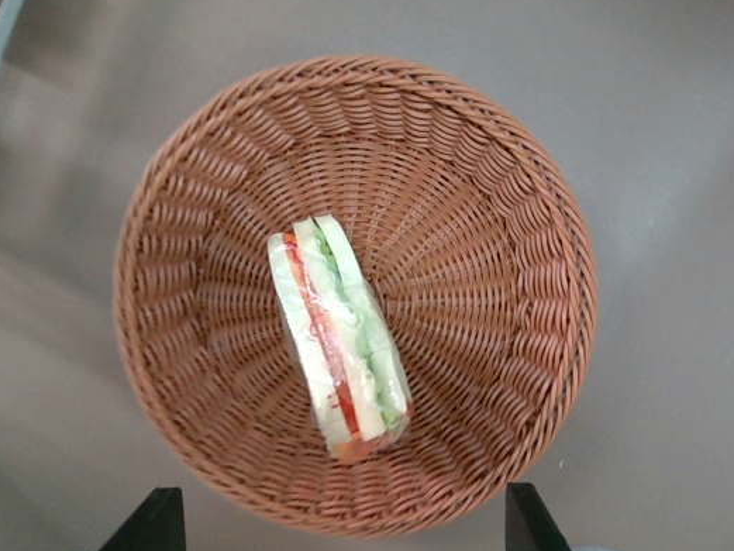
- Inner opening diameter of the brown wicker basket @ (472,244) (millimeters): 274mm
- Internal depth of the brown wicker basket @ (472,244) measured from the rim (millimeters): 44mm
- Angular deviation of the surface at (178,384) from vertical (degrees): 27 degrees
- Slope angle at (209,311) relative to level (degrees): 8 degrees
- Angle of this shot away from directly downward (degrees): 7 degrees
